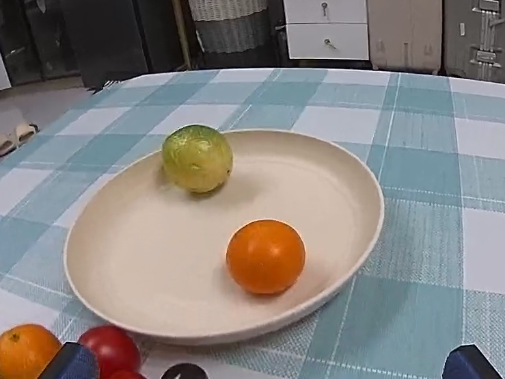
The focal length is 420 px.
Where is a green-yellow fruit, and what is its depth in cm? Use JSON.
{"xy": [197, 158], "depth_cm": 28.3}
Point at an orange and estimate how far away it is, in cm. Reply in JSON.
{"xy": [265, 256], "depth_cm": 21.0}
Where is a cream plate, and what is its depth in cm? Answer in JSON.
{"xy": [141, 267], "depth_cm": 25.5}
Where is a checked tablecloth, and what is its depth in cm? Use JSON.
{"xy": [490, 239], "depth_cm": 23.8}
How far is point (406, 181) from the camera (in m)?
0.296
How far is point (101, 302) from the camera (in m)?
0.220
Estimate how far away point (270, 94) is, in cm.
46.3
